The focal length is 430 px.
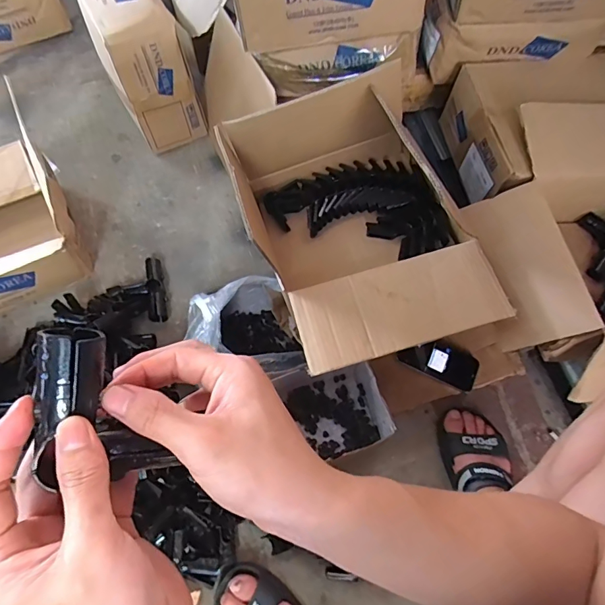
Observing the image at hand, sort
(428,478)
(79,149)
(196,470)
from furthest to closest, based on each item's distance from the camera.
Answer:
1. (79,149)
2. (428,478)
3. (196,470)

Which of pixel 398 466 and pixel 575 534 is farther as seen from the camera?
pixel 398 466

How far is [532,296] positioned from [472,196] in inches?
11.67

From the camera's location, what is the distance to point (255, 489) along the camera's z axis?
0.216m

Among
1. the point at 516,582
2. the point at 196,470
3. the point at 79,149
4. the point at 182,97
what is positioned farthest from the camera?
the point at 79,149

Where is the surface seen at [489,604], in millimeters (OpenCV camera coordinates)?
(120, 192, 272)

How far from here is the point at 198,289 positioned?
0.866 metres

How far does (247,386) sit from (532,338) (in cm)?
53.6

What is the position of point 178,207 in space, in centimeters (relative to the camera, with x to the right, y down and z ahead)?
(-28.2, -21.7, 97.3)

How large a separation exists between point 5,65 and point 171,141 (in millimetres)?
601

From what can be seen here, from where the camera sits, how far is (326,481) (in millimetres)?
233

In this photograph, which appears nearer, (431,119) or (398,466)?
(398,466)

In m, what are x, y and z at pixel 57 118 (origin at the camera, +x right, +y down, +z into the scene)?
(-0.626, -0.471, 1.089)

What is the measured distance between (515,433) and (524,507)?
0.520 m

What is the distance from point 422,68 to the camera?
92.0 cm

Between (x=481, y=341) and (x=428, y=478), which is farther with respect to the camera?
(x=481, y=341)

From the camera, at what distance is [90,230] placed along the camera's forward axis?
0.931 meters

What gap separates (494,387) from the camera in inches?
31.00

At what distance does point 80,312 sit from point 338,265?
1.588 feet

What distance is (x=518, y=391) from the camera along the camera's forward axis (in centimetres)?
78.1

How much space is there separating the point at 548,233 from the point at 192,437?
66.4 cm

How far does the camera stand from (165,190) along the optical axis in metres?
0.993

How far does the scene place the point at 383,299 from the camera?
643 mm
